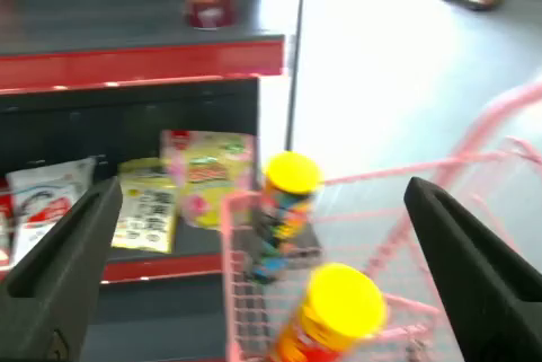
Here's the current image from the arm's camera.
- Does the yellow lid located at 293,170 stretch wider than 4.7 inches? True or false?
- false
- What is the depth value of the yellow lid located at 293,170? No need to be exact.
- 44 centimetres
